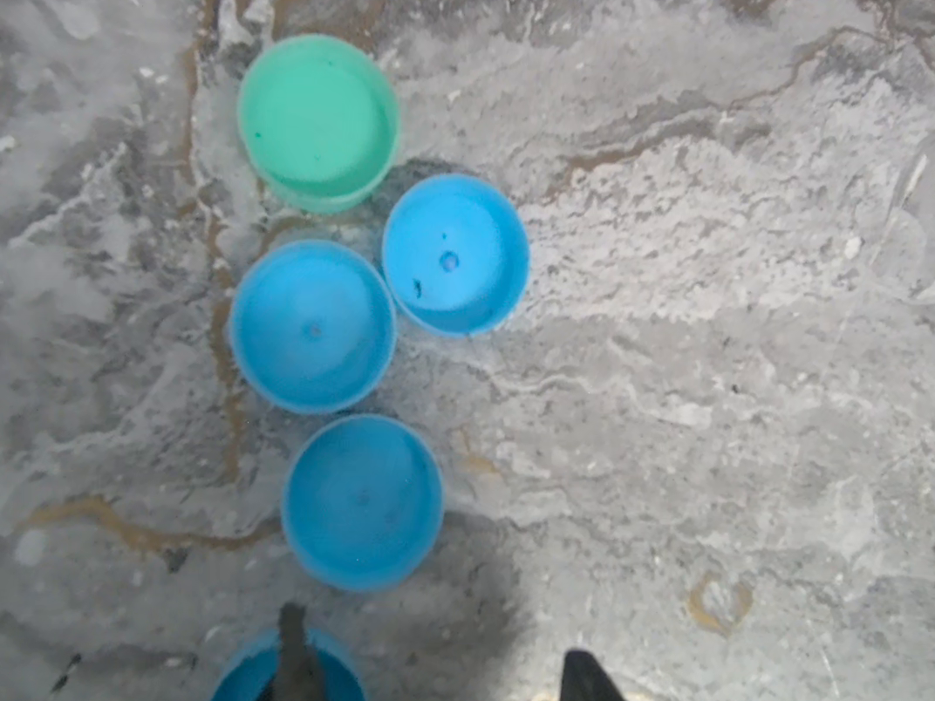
Question: Could you estimate how far the marble table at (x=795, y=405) is from the camera in centimetres?
Answer: 12.5

Question: How wide is the green cap, for grasping purposes in centimetres?
Answer: 2.6

